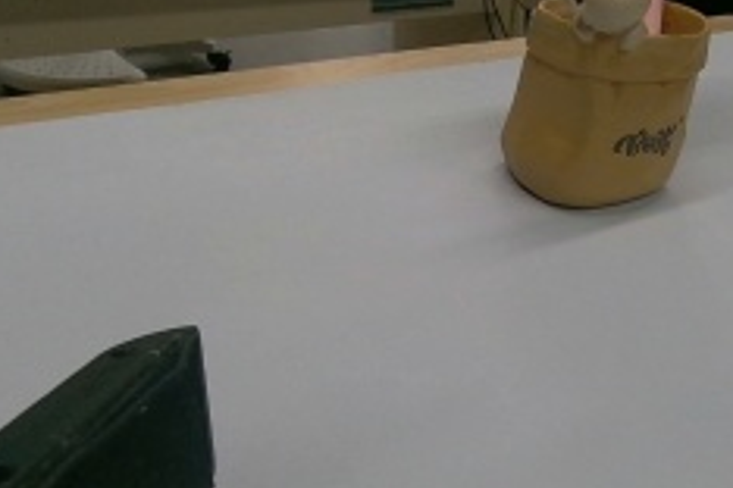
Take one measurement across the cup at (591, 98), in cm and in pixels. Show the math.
Physical span ≈ 7.6 cm
Endpoints: (519, 79), (685, 123)
Span in pixels = sqrt((685 - 519)^2 + (123 - 79)^2) = 172 px
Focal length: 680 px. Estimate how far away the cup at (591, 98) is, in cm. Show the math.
Depth = focal length * physical span / span in pixels = 680 * 7.6 / 172 = 30.0 cm
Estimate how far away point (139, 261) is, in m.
0.26
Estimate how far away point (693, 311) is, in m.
0.26
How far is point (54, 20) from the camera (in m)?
1.22
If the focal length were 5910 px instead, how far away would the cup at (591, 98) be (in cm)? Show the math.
Depth = focal length * physical span / span in pixels = 5910 * 7.6 / 172 = 261.1 cm
